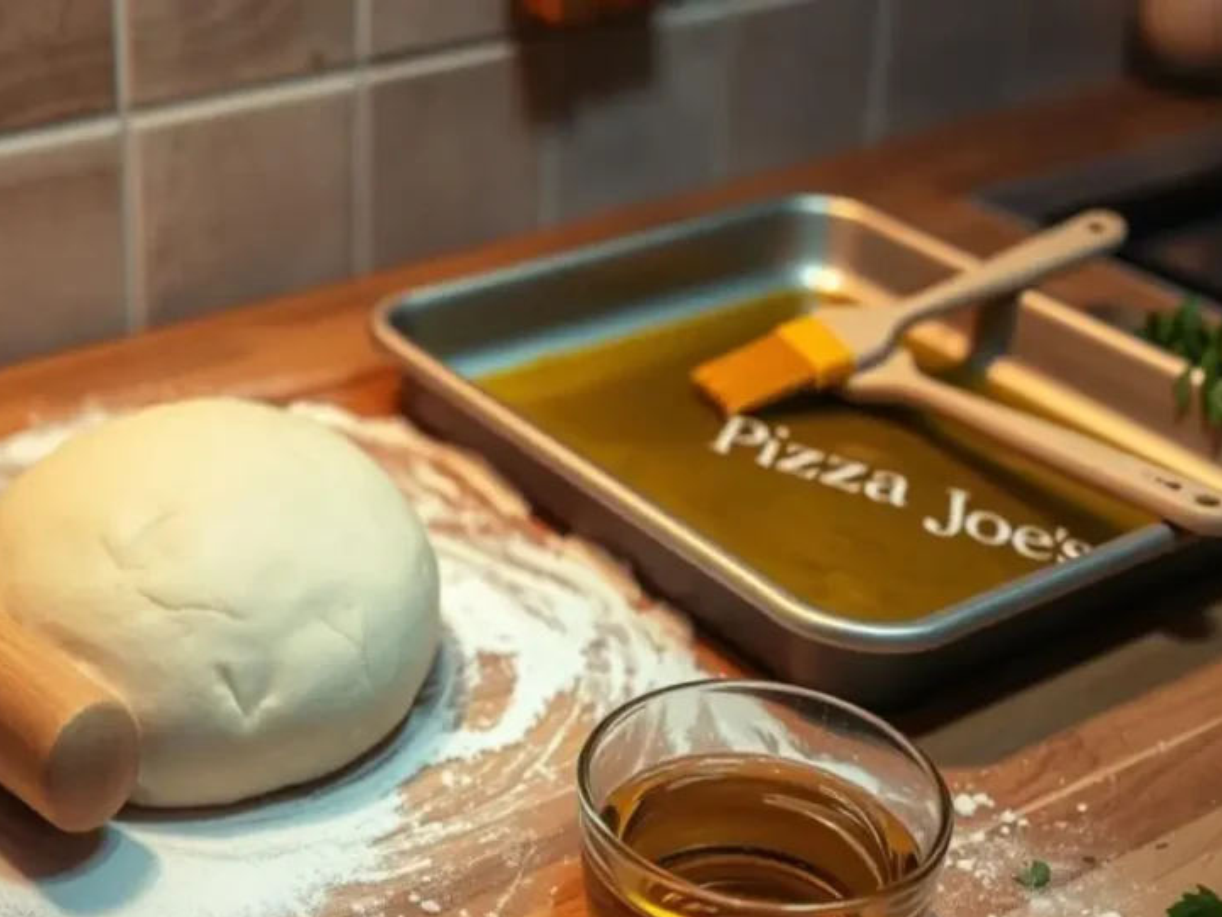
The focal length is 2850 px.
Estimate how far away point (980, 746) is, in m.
1.098
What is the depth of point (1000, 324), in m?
1.338
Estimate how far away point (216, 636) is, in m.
1.036
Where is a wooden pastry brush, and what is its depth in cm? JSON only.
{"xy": [885, 324], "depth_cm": 128.8}
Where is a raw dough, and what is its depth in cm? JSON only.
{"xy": [224, 590], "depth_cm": 104.0}
